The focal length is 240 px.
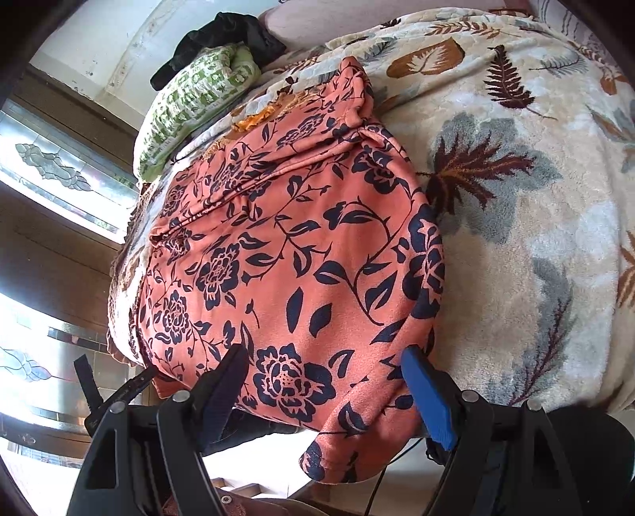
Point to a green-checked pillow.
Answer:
(195,103)

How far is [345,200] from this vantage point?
19.6 centimetres

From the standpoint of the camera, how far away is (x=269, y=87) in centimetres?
40.2

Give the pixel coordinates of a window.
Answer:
(59, 174)

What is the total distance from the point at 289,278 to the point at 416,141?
176 millimetres

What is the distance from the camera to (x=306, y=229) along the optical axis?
20.9cm

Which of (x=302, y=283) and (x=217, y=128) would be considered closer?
(x=302, y=283)

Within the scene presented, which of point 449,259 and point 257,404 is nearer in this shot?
point 449,259

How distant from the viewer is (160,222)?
1.207 ft

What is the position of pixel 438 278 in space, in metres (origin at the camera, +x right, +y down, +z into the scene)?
(0.064, -0.001, 0.123)

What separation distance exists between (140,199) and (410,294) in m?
0.910

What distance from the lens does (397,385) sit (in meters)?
0.124

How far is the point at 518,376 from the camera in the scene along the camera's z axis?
0.105 metres

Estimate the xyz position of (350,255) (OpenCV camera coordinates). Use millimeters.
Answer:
(20, -17, 168)

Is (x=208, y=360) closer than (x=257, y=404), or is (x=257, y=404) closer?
(x=257, y=404)

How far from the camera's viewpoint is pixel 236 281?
22.6 centimetres

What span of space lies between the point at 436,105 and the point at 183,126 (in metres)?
0.641

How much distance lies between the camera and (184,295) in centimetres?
27.3

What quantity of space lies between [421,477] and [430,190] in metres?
0.602
